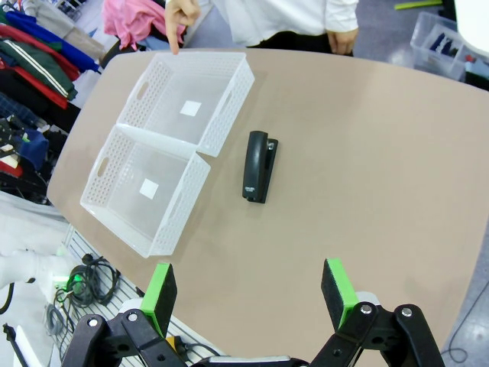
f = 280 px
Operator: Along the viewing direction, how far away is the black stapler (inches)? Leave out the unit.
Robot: 17.6
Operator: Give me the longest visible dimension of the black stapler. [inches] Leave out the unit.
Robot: 4.5
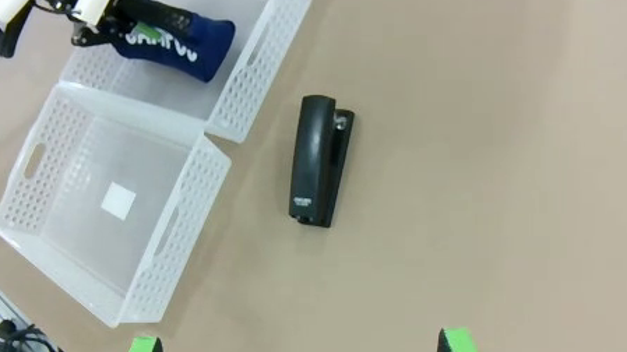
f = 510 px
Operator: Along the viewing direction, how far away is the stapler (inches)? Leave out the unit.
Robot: 17.6
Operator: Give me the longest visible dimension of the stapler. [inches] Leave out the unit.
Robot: 4.6
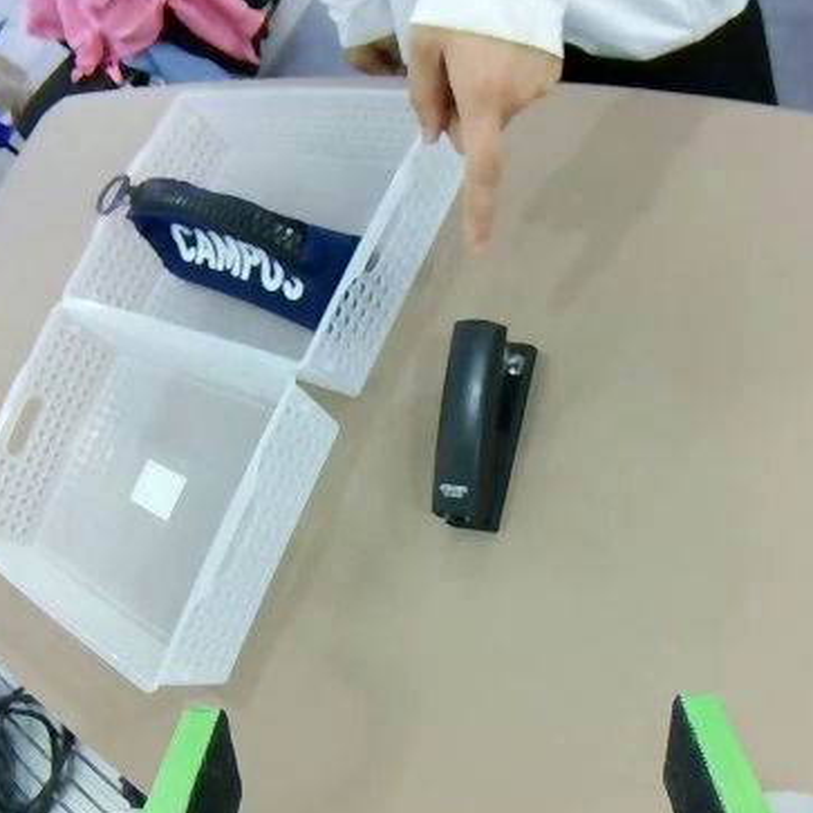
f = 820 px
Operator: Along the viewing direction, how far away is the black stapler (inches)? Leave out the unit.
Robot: 17.6
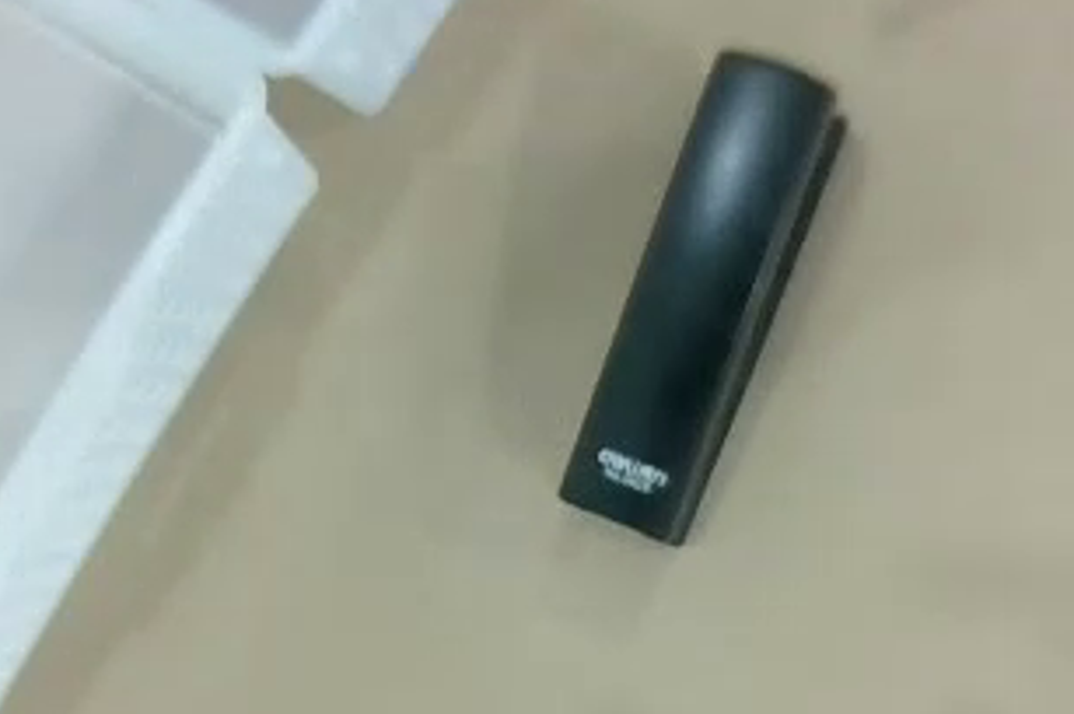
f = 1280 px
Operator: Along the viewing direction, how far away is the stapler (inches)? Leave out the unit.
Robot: 10.7
